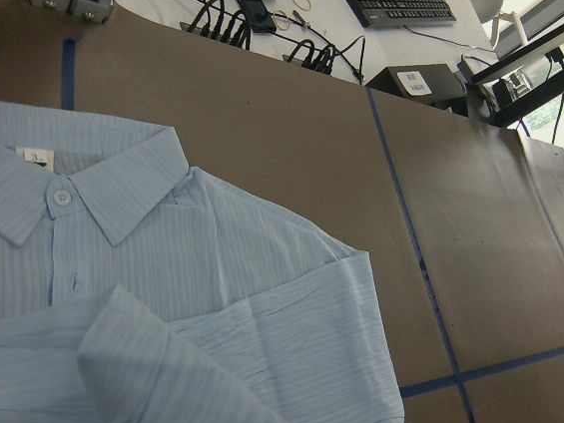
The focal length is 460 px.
Prompt: Depth of the spot at (418,263) from the viewer?
Options: 21.9 inches | 11.7 inches | 41.1 inches
Response: 21.9 inches

Prompt: Depth of the spot at (182,382) from the viewer?
Options: 9.6 inches | 6.4 inches
Response: 9.6 inches

Prompt: Depth of the spot at (173,311) from the viewer?
Options: 14.0 inches | 7.2 inches
Response: 14.0 inches

Prompt: Depth of the spot at (551,284) from the viewer?
Options: 13.9 inches | 6.8 inches | 28.7 inches
Response: 28.7 inches

